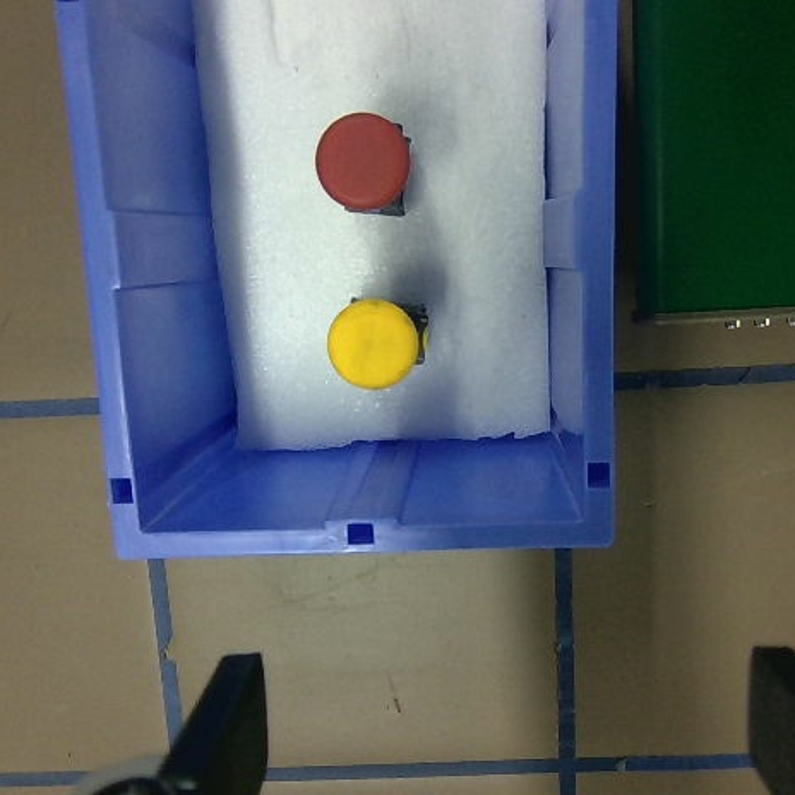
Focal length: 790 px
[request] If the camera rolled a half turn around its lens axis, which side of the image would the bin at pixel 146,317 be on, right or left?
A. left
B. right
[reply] B
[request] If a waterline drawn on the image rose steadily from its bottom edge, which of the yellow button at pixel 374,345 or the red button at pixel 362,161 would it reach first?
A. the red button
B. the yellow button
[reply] B
